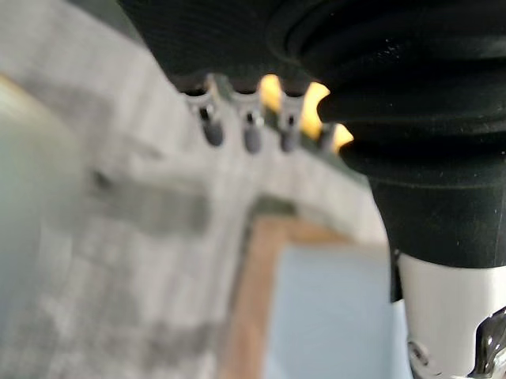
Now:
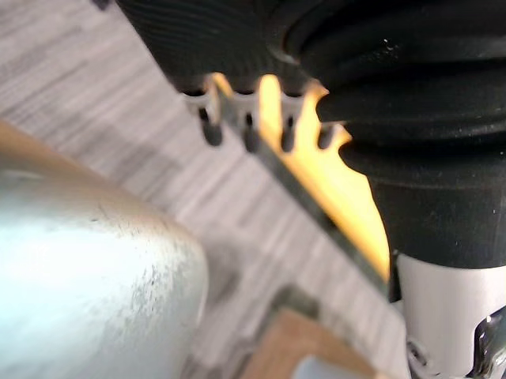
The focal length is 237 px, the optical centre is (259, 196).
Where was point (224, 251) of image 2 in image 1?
[181, 179]
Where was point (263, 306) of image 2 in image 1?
[240, 219]
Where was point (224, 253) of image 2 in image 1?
[182, 180]
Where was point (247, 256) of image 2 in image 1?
[207, 177]
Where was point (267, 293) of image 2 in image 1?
[240, 206]
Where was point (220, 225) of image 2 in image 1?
[166, 154]
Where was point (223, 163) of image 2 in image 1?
[141, 81]
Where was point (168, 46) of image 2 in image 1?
on the gripper
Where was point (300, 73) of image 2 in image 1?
on the gripper
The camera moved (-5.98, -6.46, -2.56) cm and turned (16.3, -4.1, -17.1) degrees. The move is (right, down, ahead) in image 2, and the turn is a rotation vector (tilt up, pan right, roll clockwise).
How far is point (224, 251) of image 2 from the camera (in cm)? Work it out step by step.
Same point in image 1: (181, 179)
Lens distortion: small
Corrected for the turn = (181, 179) rotated by (-16.3, 4.1, 17.1) degrees = (197, 226)
Shift in x = 197 - 224 = -27 px
Pixels from centre = 197 - 259 = -62 px
Depth = (focal length · move right - pixels from centre · move ahead) / shift = (237 · (-5.98) - (-62) · (-2.56)) / (-27) = (-1417.26 - 158.72) / (-27) = -1575.98 / (-27) = 58.4 cm
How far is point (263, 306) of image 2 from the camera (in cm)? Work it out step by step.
Same point in image 1: (240, 219)
Lens distortion: small
Corrected for the turn = (240, 219) rotated by (-16.3, 4.1, 17.1) degrees = (239, 285)
Shift in x = 239 - 263 = -24 px
Pixels from centre = 239 - 259 = -20 px
Depth = (focal length · move right - pixels from centre · move ahead) / shift = (237 · (-5.98) - (-20) · (-2.56)) / (-24) = (-1417.26 - 51.2) / (-24) = -1468.46 / (-24) = 61.2 cm
